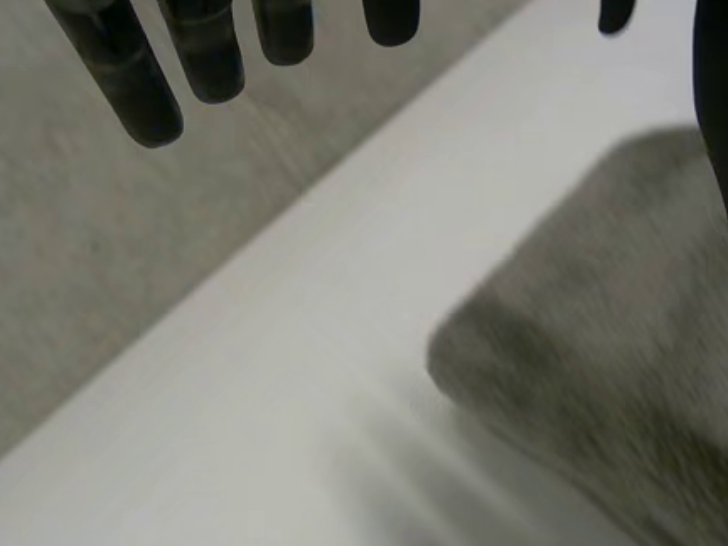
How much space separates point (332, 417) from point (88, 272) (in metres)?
0.41

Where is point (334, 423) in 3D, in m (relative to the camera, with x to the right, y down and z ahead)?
(-0.016, 0.084, 0.368)

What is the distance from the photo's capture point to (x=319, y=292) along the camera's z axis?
1.696 ft

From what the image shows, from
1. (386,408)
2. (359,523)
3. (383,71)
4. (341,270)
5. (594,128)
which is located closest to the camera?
(359,523)

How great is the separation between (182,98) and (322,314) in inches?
12.83

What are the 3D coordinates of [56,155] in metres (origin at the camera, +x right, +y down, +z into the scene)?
(-0.292, -0.111, 0.655)

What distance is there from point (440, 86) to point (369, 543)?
0.58m

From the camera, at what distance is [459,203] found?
1.596 feet

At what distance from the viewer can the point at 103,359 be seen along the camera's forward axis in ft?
2.33

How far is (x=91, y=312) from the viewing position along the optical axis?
2.286 feet

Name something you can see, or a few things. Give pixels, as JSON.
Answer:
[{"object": "towel", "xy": [713, 405]}]

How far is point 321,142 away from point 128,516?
0.45 meters

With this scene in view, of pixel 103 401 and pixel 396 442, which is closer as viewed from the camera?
pixel 396 442

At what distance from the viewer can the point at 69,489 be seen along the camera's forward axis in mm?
522

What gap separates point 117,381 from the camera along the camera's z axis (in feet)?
2.14

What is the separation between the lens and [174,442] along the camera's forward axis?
471 mm

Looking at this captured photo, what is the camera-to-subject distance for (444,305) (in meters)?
0.39

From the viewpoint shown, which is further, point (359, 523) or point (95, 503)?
point (95, 503)
